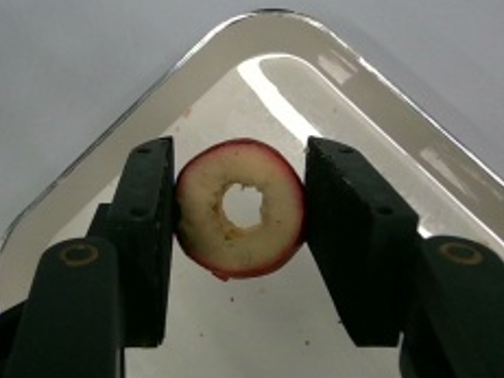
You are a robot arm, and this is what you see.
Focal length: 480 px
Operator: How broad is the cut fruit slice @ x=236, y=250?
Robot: 2.1 cm
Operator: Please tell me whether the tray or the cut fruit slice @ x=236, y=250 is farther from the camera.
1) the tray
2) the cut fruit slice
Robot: 1
